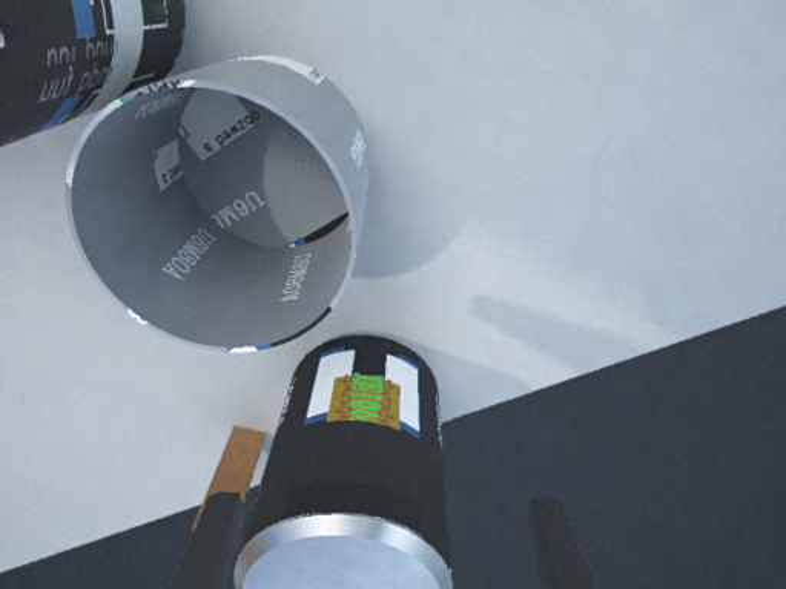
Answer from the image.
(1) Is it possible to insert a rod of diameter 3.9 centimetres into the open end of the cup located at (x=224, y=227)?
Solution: yes
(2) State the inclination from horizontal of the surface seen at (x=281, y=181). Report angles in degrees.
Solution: 0°
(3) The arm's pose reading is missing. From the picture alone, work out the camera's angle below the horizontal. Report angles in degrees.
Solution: 61°
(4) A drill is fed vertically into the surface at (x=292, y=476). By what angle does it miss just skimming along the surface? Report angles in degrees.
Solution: 0°
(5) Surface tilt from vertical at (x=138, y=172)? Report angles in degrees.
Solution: 1°
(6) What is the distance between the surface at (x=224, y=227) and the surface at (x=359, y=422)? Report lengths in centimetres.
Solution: 10.1 centimetres
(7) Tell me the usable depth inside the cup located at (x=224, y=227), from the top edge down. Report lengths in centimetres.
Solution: 7.6 centimetres
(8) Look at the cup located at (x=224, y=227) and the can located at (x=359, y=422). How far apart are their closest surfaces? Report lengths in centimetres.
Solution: 4.5 centimetres
